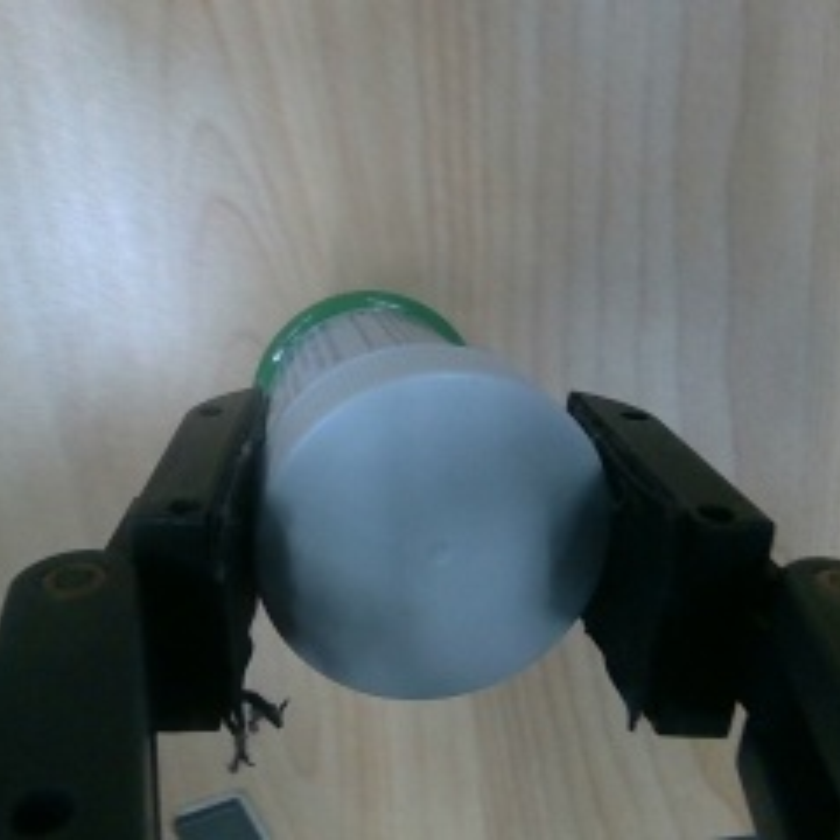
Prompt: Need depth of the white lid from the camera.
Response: It's 8.0 centimetres away.

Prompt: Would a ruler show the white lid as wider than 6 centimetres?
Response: No

